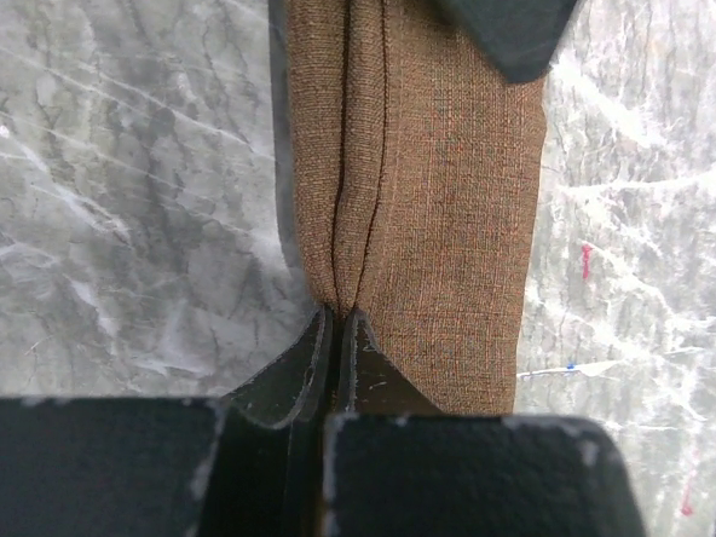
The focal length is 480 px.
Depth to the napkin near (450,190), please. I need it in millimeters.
about 156 millimeters
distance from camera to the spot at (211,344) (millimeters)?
about 148 millimeters
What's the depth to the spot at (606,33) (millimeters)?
about 177 millimeters
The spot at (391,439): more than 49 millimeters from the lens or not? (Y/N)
N
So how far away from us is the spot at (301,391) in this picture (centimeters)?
about 8.4 centimeters
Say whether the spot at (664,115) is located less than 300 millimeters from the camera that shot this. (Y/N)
Y
